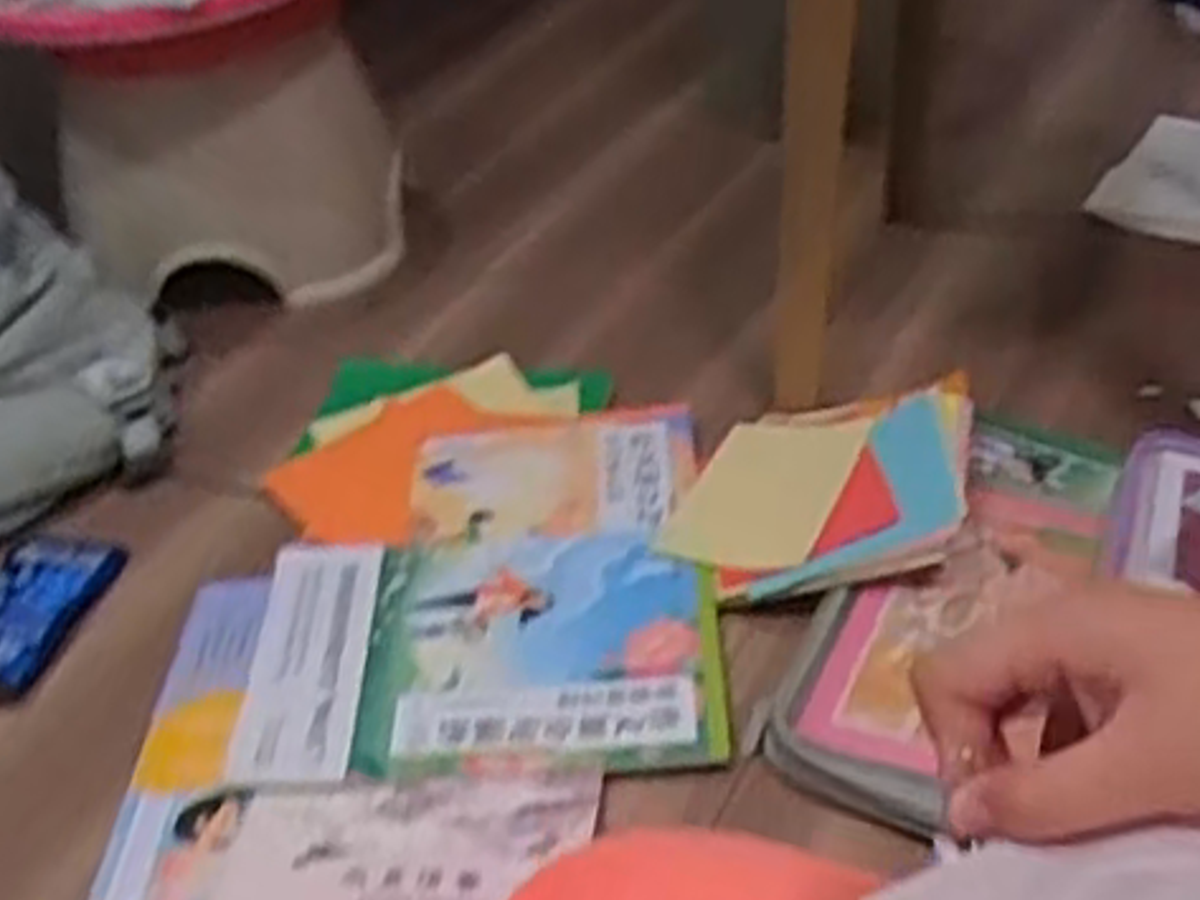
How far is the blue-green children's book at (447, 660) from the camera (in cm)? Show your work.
Endpoints: (250, 670), (723, 651)
Physical size: about 26.7 cm
Size in pixels = sqrt((723 - 250)^2 + (670 - 651)^2) = 473 px
Focal length: about 1450 px
Distance from the camera = focal length * physical size / size in pixels = 1450 * 26.7 / 473 = 81.8 cm
